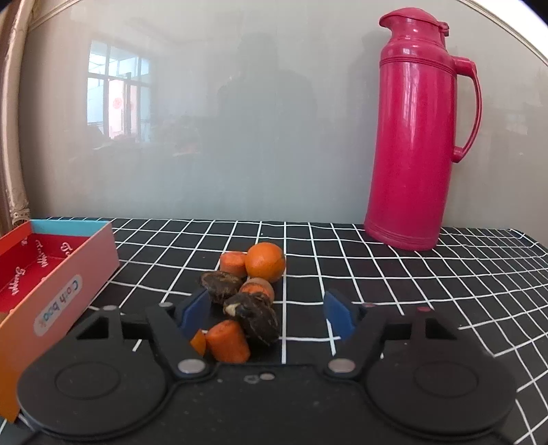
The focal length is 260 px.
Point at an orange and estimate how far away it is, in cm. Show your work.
Position in the image: (265, 260)
Edges: (246, 256), (285, 266)
Size in the image = sqrt((285 - 246)^2 + (266 - 256)^2) = 40 px
True size: about 4.0 cm
Depth = focal length * true size / size in the image = 260 * 4.0 / 40 = 26.0 cm
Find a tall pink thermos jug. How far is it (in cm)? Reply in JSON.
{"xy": [415, 152], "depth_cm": 30.1}
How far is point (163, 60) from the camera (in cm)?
35.5
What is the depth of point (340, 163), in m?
0.420
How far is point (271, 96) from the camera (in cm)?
38.2
